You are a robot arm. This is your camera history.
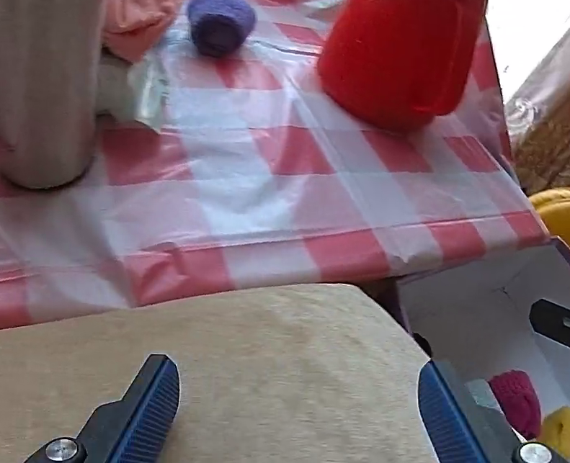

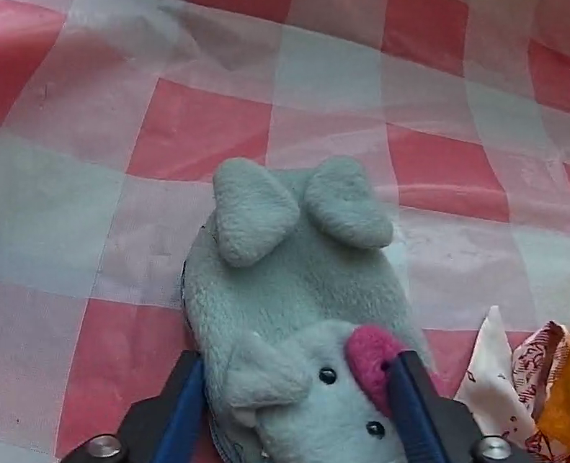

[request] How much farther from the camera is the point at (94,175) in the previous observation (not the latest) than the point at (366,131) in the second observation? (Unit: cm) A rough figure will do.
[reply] 5cm
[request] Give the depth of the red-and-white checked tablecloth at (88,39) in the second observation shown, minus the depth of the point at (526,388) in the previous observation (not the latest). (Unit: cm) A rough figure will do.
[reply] -22cm
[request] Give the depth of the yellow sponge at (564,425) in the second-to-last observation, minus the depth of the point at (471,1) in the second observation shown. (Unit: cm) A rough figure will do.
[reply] 13cm
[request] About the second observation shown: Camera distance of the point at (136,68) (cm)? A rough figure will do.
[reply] approx. 19cm
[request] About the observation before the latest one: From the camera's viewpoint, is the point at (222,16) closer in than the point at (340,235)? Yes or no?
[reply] no
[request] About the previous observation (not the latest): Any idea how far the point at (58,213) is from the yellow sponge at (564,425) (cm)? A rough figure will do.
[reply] approx. 50cm
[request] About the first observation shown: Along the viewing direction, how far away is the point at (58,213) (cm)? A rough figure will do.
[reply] approx. 23cm
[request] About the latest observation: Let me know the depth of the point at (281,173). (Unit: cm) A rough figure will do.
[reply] approx. 15cm
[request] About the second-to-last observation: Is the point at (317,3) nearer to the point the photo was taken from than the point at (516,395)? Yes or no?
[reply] no
